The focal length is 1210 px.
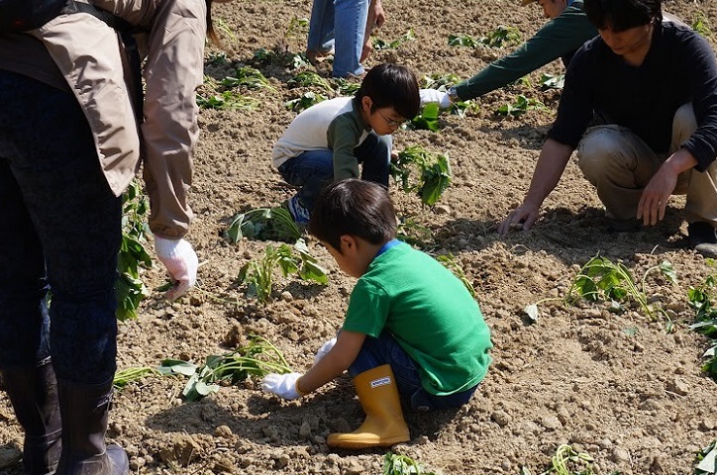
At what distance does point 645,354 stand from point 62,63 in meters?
2.35

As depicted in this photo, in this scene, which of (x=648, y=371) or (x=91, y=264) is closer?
(x=91, y=264)

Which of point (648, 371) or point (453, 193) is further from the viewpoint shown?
point (453, 193)

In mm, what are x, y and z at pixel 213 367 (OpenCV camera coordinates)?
(-482, 434, 4112)

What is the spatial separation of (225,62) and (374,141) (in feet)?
8.95

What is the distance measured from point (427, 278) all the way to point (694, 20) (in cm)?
520

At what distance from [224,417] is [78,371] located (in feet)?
2.68

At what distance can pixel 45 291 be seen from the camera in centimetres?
333

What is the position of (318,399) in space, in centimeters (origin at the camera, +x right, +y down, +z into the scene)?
(-13, 53, 403)

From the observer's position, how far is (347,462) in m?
3.62

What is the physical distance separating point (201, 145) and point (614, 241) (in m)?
2.25

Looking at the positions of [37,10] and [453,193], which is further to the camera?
[453,193]

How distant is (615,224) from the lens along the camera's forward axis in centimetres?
541

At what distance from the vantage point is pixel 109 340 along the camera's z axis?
3230 mm

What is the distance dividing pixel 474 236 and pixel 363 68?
232 centimetres

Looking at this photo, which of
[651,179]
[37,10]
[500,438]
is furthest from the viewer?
[651,179]

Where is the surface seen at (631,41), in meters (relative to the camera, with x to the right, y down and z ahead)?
(1.09, -0.78, 4.75)

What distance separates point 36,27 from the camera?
2794 millimetres

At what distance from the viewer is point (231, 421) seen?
3919 millimetres

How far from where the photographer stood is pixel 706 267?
16.1 ft

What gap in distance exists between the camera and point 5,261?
10.5ft

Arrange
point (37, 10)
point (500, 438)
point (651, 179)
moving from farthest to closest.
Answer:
point (651, 179)
point (500, 438)
point (37, 10)

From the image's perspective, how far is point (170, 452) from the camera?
3.71 meters
